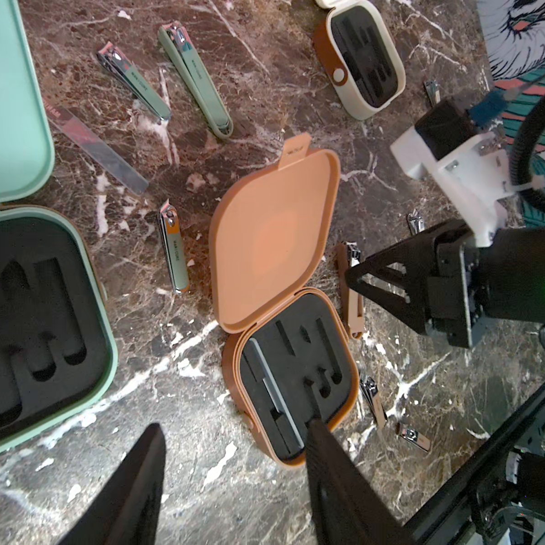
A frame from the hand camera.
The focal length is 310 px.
Q: relative position of the file at (x=98, y=142) wrt fingertips in gripper coords
A: left 3.5 inches, up 2.5 inches, forward 6.0 inches
